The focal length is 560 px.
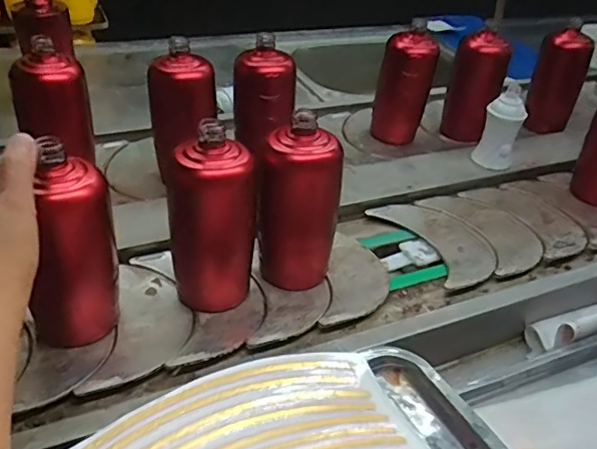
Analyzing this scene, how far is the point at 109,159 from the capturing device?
0.824 meters

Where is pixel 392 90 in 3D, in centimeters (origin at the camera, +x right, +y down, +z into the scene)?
(14.5, -20.7, 86.6)

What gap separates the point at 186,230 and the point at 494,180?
18.69 inches

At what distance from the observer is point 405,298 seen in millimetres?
610

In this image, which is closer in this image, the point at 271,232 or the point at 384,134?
the point at 271,232

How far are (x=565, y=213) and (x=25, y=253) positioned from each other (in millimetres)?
668

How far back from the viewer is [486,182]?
31.11 inches

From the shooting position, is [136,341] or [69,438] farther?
[136,341]

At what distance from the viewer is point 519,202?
778mm

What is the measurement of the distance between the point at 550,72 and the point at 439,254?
485 mm

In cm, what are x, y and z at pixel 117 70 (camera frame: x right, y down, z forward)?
(-39.4, -33.5, 122.5)

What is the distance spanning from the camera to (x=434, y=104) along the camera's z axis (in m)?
1.030

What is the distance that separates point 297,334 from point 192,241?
13.6cm

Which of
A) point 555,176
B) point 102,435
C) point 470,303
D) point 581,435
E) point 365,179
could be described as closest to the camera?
point 102,435

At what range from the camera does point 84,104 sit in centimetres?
69.4

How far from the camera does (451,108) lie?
3.451 ft

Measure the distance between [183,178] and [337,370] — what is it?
0.719 ft

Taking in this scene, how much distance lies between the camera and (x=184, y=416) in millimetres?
420

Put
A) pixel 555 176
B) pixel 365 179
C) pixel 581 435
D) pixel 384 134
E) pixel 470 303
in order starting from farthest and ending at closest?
pixel 384 134 → pixel 555 176 → pixel 365 179 → pixel 470 303 → pixel 581 435

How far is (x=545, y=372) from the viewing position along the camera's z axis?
0.552 meters

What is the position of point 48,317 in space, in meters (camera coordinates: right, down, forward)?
(-0.224, 0.083, 0.501)

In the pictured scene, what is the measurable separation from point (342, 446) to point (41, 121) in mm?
514

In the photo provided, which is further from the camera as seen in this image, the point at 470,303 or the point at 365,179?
the point at 365,179
